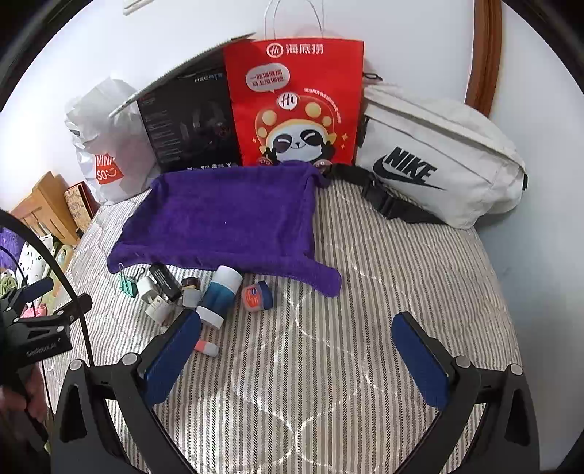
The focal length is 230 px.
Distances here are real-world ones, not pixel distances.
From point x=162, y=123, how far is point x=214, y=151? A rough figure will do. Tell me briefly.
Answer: roughly 0.14 m
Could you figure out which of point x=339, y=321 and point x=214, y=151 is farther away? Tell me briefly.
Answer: Point x=214, y=151 is further.
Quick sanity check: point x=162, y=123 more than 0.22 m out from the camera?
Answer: yes
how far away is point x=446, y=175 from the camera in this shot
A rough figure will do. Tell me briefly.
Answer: Point x=446, y=175 sits about 0.29 m away.
